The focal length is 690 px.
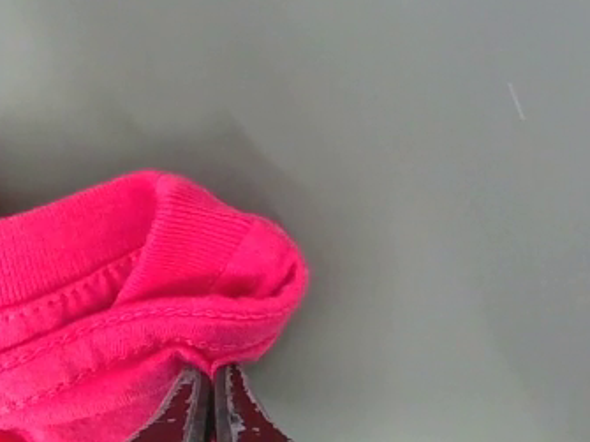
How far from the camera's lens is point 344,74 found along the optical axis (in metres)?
0.137

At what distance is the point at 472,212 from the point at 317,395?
0.049m

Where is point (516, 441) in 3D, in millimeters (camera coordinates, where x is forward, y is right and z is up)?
(140, 45, -45)

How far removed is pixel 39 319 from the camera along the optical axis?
5.32 inches

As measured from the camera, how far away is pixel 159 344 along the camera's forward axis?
0.134 m

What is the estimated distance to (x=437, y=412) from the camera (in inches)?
5.60

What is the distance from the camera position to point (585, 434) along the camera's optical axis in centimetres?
13.8

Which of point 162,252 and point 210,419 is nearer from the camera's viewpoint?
point 210,419

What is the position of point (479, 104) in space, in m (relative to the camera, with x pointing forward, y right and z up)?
(0.133, 0.034, 0.021)

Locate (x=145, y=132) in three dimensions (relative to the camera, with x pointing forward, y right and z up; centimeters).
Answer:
(14.5, -3.2, 1.8)

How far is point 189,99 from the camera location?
0.142 m

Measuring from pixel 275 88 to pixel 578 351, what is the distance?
0.078 metres

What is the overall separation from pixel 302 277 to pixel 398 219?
22 millimetres

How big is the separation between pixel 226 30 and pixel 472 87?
4.8 cm

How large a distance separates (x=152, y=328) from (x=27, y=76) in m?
0.062

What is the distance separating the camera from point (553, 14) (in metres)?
0.129

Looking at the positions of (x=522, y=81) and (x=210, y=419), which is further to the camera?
(x=522, y=81)

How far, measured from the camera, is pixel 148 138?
0.475 feet

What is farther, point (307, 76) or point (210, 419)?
point (307, 76)

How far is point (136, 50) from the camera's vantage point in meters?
0.143

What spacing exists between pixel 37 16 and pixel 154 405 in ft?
0.281
